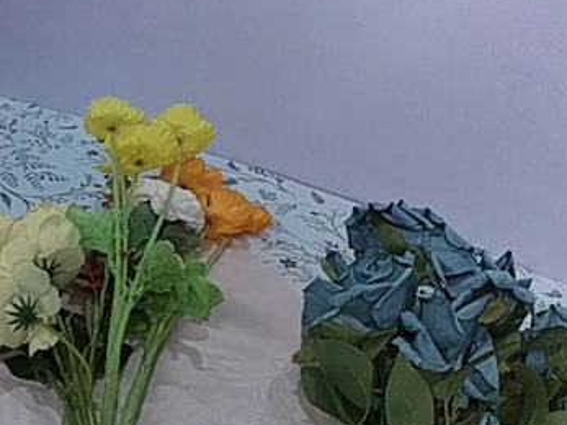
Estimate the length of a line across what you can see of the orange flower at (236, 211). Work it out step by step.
Real span ≈ 3.9 cm
Edges: (233, 190), (239, 233)
Span in pixels = √((239 - 233)² + (233 - 190)²) = 43 px
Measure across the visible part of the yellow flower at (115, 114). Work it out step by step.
Real span ≈ 4.1 cm
Edges: (87, 129), (131, 106)
Span in pixels = √((131 - 87)² + (129 - 106)²) = 50 px
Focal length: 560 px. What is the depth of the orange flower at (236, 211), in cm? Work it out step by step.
Distance from the camera = focal length · real span / span in pixels = 560 · 3.9 / 43 = 50.8 cm
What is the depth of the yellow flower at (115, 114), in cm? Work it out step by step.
Distance from the camera = focal length · real span / span in pixels = 560 · 4.1 / 50 = 45.9 cm
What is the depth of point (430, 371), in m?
0.292
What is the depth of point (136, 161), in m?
0.454
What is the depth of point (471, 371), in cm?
29.8
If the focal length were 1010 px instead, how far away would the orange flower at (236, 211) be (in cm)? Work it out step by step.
Distance from the camera = focal length · real span / span in pixels = 1010 · 3.9 / 43 = 91.6 cm
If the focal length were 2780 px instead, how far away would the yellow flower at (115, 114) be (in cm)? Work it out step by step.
Distance from the camera = focal length · real span / span in pixels = 2780 · 4.1 / 50 = 228.0 cm
